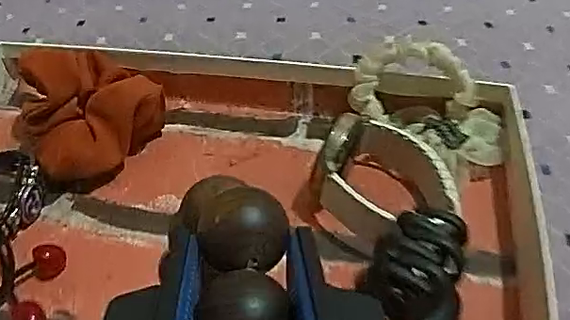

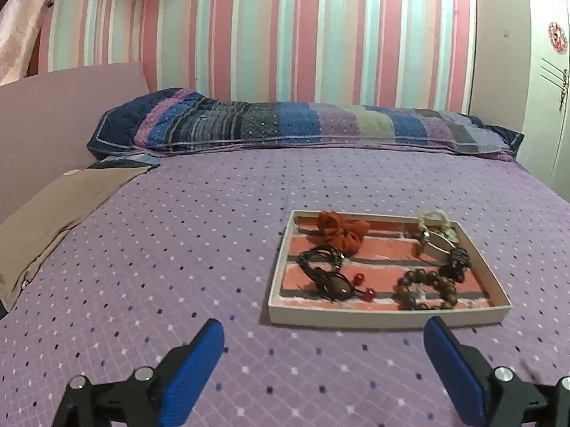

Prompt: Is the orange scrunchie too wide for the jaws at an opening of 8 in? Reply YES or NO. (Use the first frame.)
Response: NO

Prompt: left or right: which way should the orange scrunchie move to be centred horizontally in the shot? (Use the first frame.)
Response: right

